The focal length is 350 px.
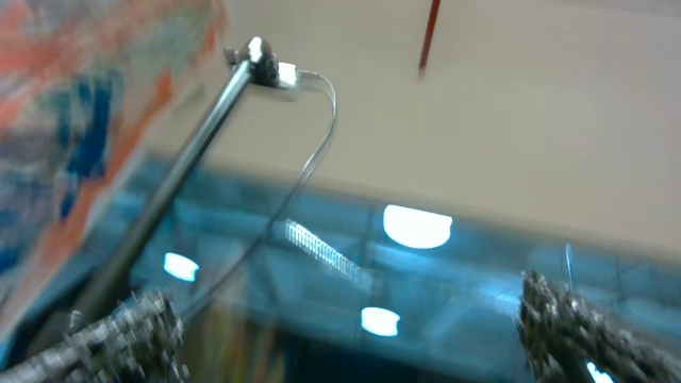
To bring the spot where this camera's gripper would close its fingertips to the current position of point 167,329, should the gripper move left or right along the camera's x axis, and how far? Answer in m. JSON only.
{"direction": "left", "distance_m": 0.047}

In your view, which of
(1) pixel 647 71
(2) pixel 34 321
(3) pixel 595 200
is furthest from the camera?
(1) pixel 647 71

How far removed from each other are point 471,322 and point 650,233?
713 mm

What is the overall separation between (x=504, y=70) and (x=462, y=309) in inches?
40.46

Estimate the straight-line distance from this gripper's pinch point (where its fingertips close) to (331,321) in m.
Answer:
1.475

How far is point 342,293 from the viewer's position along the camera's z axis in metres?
1.493

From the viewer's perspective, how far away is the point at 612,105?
1373 mm

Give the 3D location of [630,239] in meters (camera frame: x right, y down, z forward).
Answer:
(1.053, 0.179, 1.228)

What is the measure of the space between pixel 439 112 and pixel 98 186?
1.347 metres

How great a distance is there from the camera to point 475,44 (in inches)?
59.97

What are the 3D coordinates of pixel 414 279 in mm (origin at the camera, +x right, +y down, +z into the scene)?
(328, 381, 1470)

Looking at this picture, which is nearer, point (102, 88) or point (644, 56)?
point (102, 88)

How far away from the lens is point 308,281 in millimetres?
1520

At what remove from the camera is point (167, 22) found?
137.4 cm

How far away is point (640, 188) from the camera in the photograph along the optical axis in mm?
1263

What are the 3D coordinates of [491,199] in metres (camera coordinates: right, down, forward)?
(0.589, 0.036, 1.320)

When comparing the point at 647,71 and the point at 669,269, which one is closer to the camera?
the point at 669,269

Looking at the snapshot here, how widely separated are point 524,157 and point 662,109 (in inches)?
22.71

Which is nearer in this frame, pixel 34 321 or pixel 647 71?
pixel 34 321

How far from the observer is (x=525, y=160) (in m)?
1.348

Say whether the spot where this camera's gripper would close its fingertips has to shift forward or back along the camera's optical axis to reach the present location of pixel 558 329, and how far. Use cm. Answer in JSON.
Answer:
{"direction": "back", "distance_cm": 2.2}

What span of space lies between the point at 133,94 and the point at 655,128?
2.008 meters

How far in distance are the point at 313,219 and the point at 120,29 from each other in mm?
1013

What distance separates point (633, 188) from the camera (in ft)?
4.154

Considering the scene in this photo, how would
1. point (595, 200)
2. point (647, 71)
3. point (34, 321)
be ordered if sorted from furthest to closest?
point (647, 71)
point (595, 200)
point (34, 321)

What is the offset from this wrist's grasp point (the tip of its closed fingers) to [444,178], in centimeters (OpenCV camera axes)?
(42.2, -8.1, 126.8)

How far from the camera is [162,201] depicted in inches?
10.70
